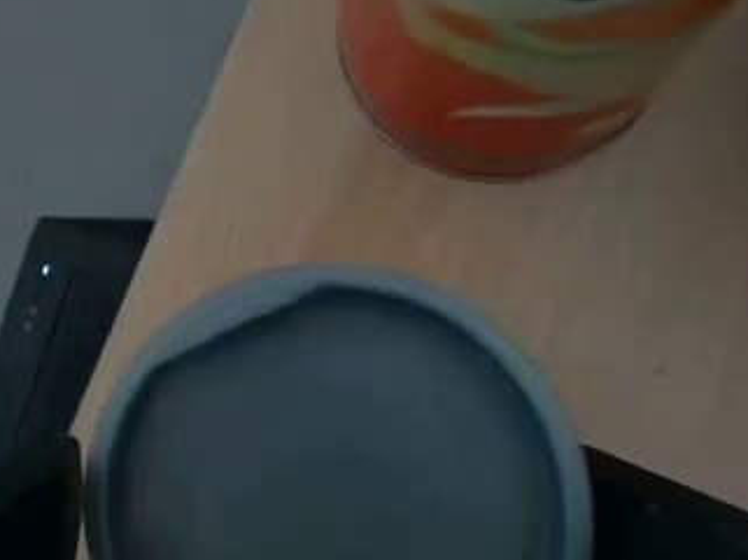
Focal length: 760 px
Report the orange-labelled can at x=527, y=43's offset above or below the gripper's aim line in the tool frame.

up: 6.0cm

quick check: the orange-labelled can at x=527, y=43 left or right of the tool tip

right

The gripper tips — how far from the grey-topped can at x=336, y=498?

0.7cm

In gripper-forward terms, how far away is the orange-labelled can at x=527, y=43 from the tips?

1.4cm

